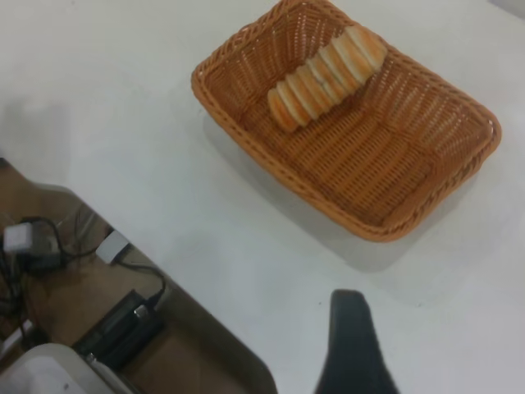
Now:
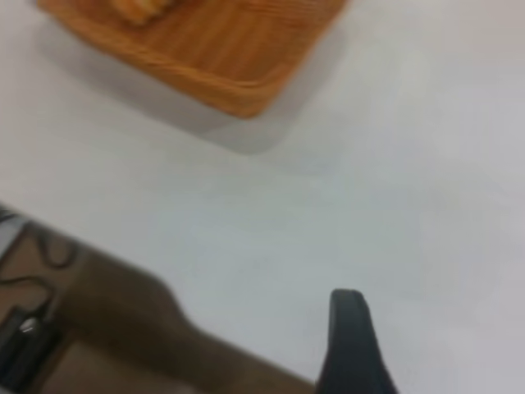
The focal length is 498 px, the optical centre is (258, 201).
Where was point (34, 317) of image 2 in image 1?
[146, 305]
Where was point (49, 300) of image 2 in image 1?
[161, 291]
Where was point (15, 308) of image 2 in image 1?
[133, 291]
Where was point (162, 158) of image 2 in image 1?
[286, 256]
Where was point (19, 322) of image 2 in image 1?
[134, 306]
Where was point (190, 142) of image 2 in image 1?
[313, 246]
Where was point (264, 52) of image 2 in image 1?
[397, 174]
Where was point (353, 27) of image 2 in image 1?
[489, 164]
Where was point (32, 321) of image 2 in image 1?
[144, 308]
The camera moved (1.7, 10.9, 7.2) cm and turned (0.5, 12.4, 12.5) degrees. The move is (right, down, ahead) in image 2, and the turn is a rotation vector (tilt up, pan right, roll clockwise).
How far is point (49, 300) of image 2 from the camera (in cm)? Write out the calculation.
In image 1: (161, 291)
Lens distortion: small
Corrected for the turn = (161, 291) rotated by (-0.5, -12.4, -12.5) degrees = (67, 334)
Shift in y = 334 - 300 = 34 px
Pixels from centre = 334 - 201 = 133 px
Depth = (focal length × move down - pixels from centre × move ahead) / shift = (498 × 10.9 - 133 × 7.2) / 34 = (5428.2 - 957.6) / 34 = 4470.6 / 34 = 131.5 cm
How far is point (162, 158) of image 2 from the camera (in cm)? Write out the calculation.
In image 1: (286, 256)
Lens distortion: small
Corrected for the turn = (286, 256) rotated by (-0.5, -12.4, -12.5) degrees = (190, 265)
Shift in y = 265 - 158 = 107 px
Pixels from centre = 265 - 201 = 64 px
Depth = (focal length × move down - pixels from centre × move ahead) / shift = (498 × 10.9 - 64 × 7.2) / 107 = (5428.2 - 460.8) / 107 = 4967.4 / 107 = 46.4 cm
